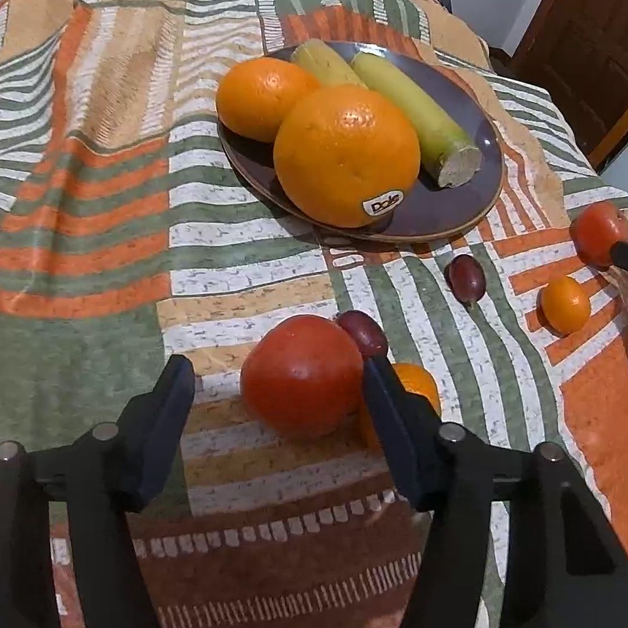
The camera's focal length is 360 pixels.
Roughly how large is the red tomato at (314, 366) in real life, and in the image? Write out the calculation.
True size ≈ 4.4 cm
Edge pixels: (271, 427), (342, 328)
Size in the image = √((342 - 271)² + (427 - 328)²) = 122 px
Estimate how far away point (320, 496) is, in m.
0.119
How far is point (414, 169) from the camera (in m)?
0.146
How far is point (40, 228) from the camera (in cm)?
16.2
